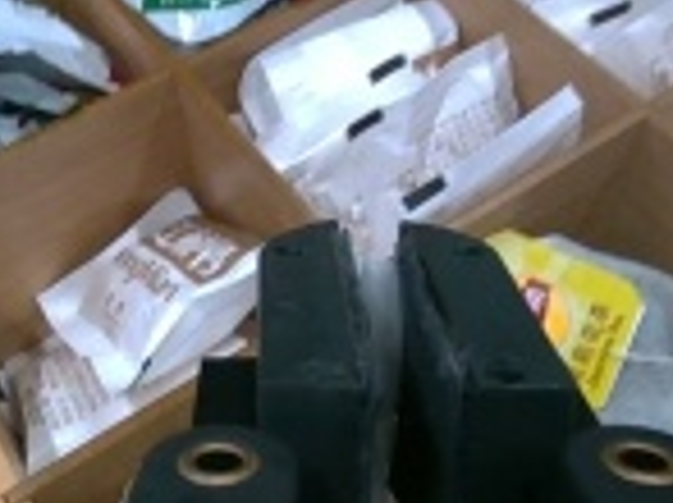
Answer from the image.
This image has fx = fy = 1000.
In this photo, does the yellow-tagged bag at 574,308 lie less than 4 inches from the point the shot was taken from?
No
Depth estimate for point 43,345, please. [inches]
9.6 inches
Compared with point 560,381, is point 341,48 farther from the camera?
Yes
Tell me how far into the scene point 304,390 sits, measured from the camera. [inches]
3.1 inches
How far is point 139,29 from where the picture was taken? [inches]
8.6 inches
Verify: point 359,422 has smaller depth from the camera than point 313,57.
Yes
